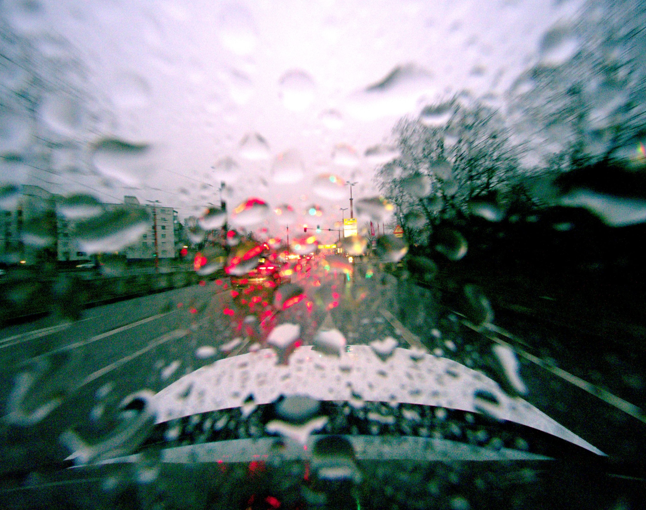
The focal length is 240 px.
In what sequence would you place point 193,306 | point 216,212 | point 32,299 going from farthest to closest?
1. point 216,212
2. point 32,299
3. point 193,306

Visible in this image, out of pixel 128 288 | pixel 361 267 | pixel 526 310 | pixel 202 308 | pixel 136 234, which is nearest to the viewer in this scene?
pixel 526 310

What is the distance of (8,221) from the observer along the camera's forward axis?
64.3 meters

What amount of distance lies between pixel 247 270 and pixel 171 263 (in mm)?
76395

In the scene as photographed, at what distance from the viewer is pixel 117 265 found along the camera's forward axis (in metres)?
66.0

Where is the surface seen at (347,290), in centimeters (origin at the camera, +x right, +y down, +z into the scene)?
(312, 576, 3812)

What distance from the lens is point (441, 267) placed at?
16.7 m

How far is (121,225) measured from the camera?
76.5 meters

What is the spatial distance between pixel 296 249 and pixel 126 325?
73.2 meters

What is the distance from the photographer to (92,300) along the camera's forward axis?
798 centimetres

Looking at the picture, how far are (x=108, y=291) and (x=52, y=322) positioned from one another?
4.57 metres

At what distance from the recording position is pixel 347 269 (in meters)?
36.3

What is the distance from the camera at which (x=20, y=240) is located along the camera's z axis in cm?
6540

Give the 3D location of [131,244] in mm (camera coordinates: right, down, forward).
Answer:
(-60542, -2712, 74513)

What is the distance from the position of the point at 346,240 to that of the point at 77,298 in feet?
109

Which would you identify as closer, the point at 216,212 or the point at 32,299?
the point at 32,299

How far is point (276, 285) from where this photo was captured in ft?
29.1

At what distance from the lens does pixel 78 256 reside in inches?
2810

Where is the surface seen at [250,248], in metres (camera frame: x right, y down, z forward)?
(-2.80, -0.17, 8.74)

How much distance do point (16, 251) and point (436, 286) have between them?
340 feet

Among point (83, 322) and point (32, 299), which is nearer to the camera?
point (83, 322)

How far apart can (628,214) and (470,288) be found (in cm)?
930

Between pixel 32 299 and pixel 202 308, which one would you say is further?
pixel 32 299
